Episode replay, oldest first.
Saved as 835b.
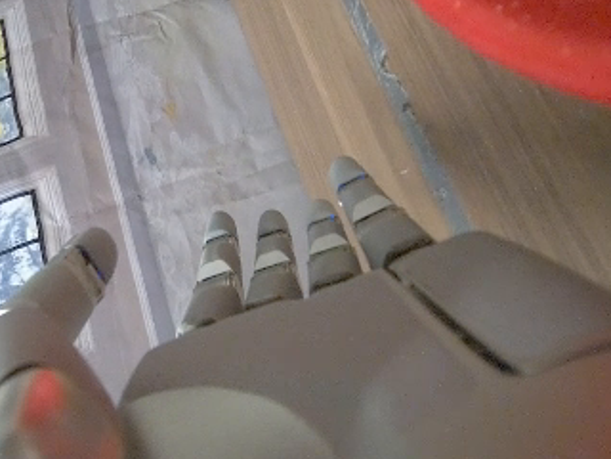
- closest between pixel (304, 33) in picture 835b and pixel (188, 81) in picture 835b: pixel (304, 33) in picture 835b
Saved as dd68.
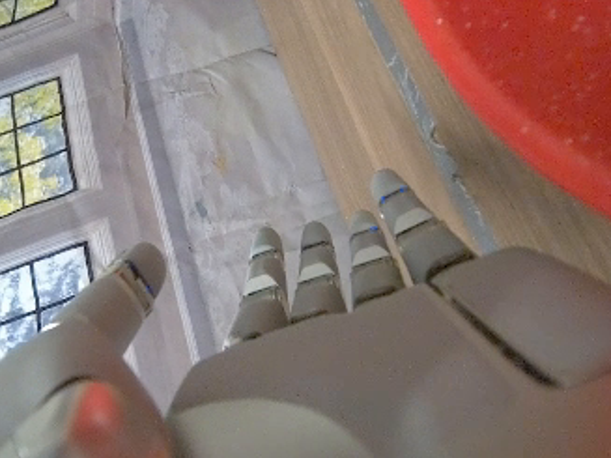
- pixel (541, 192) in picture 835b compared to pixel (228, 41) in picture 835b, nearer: pixel (541, 192) in picture 835b
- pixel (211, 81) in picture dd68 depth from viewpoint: 0.53 m
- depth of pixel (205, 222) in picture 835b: 0.46 m
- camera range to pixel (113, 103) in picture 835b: 0.46 m
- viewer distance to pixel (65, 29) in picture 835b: 0.47 m
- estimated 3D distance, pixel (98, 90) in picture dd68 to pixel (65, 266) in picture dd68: 0.22 m
